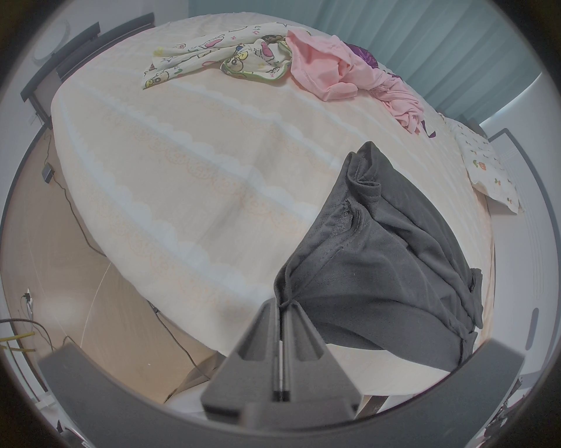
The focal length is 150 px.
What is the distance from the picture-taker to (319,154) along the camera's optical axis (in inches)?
6.10

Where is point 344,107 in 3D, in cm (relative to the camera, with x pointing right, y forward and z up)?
(10.3, 19.6, 18.8)

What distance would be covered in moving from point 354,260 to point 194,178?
155 millimetres

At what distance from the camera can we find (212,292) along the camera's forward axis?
10.0cm

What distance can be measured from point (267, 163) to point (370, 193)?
0.11 meters

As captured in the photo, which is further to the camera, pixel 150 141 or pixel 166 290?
pixel 150 141

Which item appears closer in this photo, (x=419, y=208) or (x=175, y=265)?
(x=175, y=265)

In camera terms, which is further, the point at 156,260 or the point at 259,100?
the point at 259,100

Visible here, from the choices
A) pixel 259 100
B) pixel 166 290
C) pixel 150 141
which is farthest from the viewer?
pixel 259 100

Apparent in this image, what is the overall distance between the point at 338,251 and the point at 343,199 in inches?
2.02

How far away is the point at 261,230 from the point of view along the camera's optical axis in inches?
4.72

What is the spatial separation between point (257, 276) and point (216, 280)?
0.102 ft

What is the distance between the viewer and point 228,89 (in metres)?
0.15

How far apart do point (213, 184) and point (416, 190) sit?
0.26 metres

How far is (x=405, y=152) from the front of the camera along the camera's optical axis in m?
0.21

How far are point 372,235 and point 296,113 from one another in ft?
0.55

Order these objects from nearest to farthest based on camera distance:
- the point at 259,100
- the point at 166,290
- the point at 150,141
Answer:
the point at 166,290, the point at 150,141, the point at 259,100

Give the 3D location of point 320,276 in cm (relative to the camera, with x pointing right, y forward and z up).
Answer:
(3.3, 11.8, -4.3)

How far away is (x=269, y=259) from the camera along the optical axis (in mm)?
116

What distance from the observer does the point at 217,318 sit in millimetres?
97

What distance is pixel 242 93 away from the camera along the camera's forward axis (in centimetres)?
15.6

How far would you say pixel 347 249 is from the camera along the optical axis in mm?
122

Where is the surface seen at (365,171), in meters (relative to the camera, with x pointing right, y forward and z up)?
(0.095, 0.150, 0.058)
